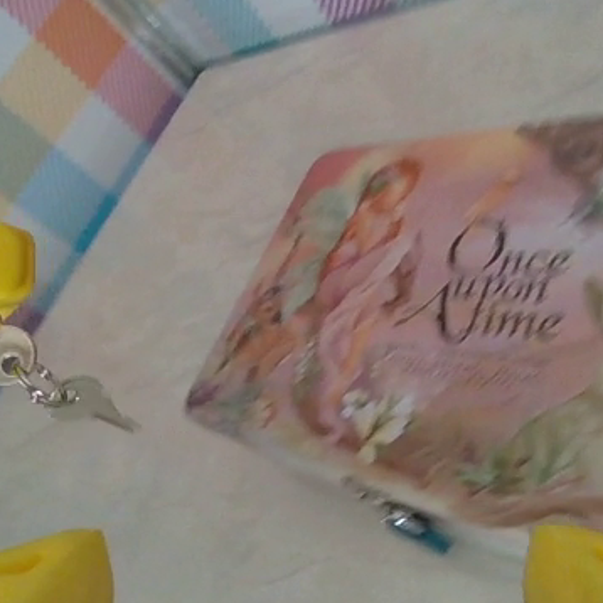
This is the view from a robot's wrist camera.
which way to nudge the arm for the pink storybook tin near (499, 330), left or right right
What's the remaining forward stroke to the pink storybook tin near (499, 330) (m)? 0.160
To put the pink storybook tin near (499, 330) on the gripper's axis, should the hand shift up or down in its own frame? down
